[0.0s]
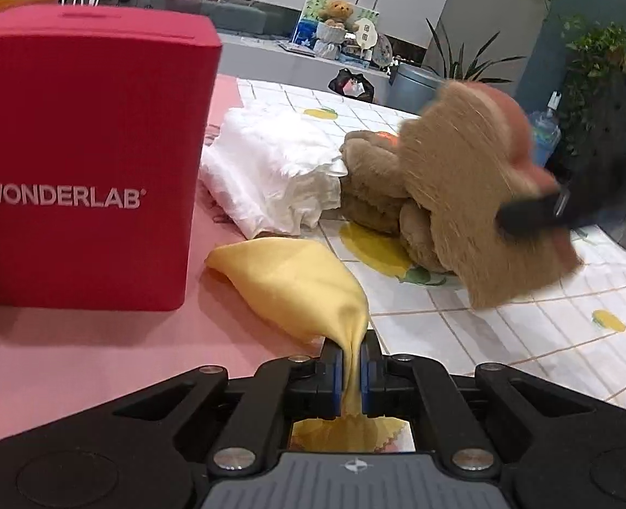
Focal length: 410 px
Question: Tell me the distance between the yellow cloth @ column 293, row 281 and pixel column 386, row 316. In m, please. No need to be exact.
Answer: 0.09 meters.

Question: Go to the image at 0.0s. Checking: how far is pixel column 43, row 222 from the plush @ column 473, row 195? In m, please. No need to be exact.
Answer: 0.20 meters.

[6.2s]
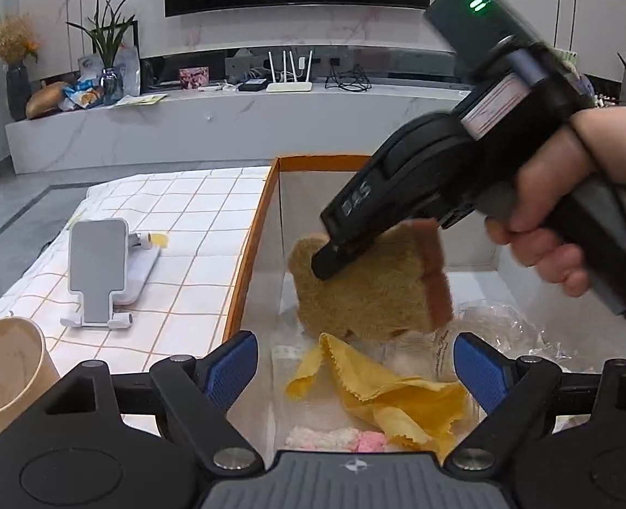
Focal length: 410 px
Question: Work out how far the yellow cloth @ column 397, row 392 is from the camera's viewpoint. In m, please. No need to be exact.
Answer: 0.20 meters.

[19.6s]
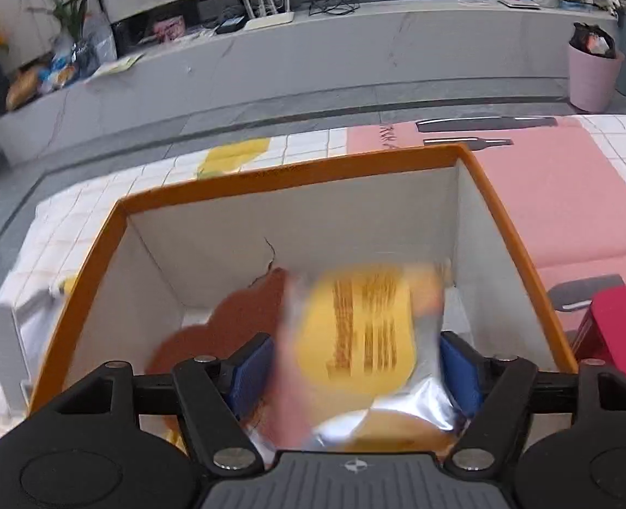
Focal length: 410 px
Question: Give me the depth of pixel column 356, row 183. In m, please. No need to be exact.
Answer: 0.22 meters.

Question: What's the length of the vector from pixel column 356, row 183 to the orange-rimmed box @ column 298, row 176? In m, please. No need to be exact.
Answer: 0.03 meters.

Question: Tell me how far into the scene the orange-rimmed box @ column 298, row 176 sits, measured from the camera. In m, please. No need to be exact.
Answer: 0.22 meters.

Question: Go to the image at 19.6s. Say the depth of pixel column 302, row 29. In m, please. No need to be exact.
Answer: 1.37 meters.

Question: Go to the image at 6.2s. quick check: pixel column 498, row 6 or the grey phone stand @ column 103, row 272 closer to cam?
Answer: Pixel column 498, row 6.

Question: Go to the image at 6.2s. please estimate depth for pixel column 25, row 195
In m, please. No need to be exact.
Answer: 1.64 meters.

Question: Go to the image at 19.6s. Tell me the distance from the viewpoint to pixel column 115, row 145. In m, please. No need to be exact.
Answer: 1.63 meters.

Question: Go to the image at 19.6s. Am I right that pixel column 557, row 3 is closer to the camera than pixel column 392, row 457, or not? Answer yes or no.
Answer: No.

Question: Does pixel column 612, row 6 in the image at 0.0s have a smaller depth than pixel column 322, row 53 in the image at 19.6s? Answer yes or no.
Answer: No.

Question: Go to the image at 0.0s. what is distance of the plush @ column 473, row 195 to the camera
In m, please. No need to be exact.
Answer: 0.20 meters.

